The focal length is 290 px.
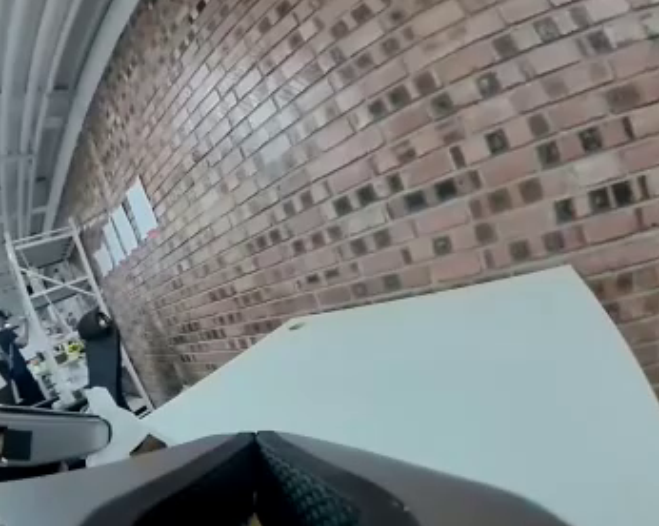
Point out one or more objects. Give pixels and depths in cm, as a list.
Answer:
- table [461, 374]: 36.8 cm

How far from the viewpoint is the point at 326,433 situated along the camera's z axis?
0.332 meters

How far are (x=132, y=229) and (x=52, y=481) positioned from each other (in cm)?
175.9

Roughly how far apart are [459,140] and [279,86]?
1.720ft

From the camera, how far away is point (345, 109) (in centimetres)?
73.5

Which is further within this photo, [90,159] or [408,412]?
[90,159]

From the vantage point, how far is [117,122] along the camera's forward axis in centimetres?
125.0

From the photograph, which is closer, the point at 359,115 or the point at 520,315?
the point at 520,315

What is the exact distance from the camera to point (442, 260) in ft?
2.364

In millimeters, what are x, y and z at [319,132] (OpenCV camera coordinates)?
(-19, -363, 784)

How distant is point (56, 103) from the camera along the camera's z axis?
4.988ft

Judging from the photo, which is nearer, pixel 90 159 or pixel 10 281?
pixel 90 159

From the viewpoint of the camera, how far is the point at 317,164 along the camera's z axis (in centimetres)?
81.2

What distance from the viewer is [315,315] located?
925mm

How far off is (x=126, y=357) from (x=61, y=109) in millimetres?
2234

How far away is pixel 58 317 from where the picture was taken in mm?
1867

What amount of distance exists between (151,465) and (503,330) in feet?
1.634

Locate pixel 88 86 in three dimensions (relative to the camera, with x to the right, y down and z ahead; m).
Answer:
(-1.478, -1.235, 1.324)
